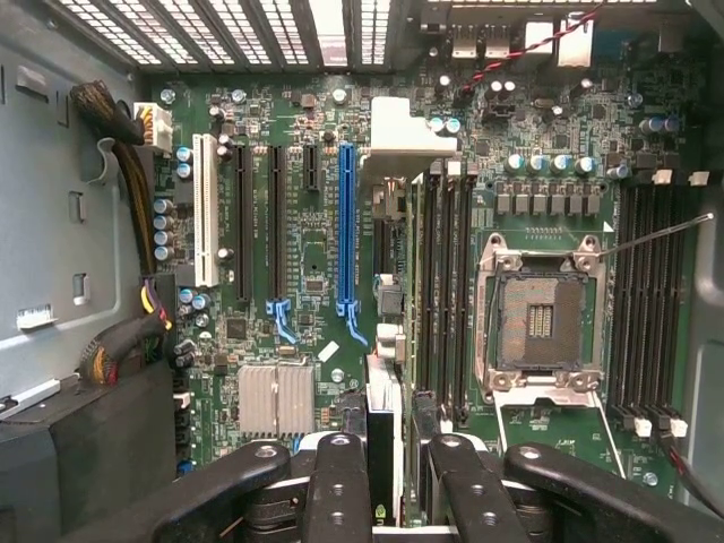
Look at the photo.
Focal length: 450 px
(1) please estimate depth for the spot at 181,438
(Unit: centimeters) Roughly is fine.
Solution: 27 cm
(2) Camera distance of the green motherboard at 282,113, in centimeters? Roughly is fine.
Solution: 26 cm
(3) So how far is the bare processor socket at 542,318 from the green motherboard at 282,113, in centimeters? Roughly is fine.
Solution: 20 cm
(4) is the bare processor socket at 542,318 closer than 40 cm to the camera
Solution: Yes
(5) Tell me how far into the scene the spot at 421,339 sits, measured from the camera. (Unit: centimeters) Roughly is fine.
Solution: 27 cm
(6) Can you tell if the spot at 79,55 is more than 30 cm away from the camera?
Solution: No
